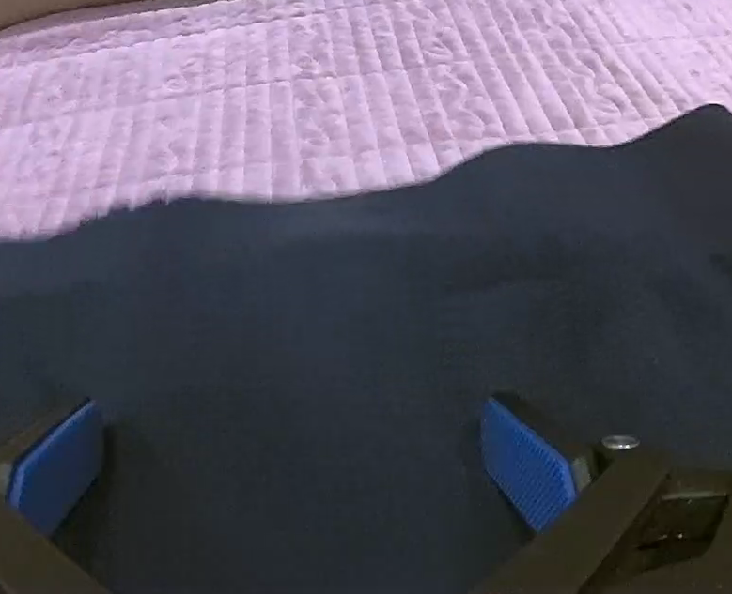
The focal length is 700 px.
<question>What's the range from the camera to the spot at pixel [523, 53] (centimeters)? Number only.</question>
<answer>32</answer>
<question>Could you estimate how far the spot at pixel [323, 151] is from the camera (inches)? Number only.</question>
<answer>11</answer>
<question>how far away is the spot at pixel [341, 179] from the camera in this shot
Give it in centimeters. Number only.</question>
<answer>26</answer>
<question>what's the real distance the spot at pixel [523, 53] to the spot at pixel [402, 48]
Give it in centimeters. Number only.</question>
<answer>6</answer>
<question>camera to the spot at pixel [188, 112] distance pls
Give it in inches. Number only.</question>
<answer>12</answer>
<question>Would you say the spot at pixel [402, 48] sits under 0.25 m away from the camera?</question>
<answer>Nope.</answer>
